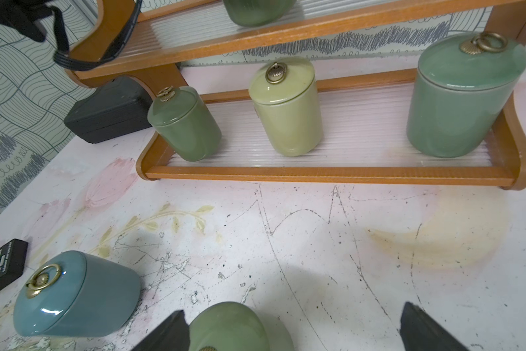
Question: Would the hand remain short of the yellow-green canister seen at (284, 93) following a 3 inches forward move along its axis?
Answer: Yes.

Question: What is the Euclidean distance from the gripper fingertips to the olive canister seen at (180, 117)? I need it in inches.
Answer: 11.0

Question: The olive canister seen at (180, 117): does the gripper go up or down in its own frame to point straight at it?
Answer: up

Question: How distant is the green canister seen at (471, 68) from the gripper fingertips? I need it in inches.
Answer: 8.9

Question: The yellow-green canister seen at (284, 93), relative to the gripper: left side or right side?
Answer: left

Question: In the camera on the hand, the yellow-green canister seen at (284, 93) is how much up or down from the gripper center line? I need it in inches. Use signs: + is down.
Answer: -2.8

